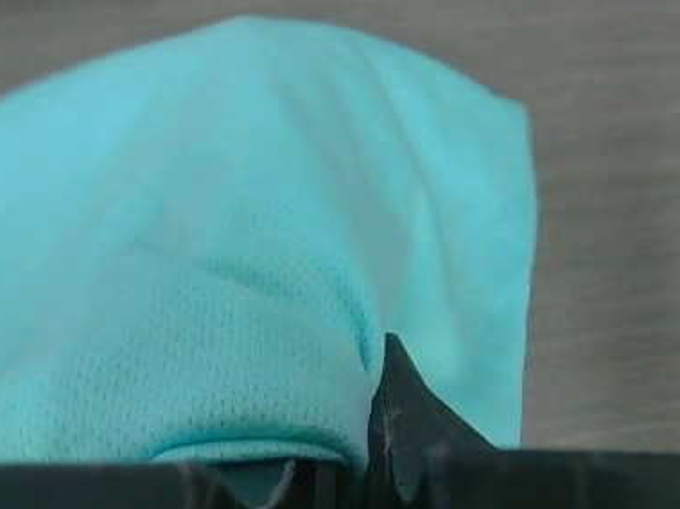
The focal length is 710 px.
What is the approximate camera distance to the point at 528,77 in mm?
270

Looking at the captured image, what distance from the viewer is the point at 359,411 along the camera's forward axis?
9.0 cm

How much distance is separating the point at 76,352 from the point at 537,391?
0.672ft

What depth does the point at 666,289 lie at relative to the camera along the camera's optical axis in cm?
26.2

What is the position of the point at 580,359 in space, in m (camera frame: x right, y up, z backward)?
(0.089, -0.039, -0.257)

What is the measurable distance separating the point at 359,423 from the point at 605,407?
0.196 m

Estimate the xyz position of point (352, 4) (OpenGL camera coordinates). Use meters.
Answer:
(0.005, 0.096, -0.270)

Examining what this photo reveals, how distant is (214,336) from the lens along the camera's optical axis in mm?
85

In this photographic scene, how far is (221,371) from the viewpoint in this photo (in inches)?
3.24

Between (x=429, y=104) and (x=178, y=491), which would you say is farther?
(x=429, y=104)

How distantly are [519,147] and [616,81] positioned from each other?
7.3 centimetres

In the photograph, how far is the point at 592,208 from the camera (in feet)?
0.869

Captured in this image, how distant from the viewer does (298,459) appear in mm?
77

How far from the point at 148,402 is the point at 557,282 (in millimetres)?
209

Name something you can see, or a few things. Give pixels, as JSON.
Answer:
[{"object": "mint-teal t-shirt", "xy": [223, 239]}]

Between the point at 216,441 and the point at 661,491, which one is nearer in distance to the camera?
the point at 661,491

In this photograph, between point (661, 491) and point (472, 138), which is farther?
point (472, 138)

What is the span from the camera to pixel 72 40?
26.2 cm
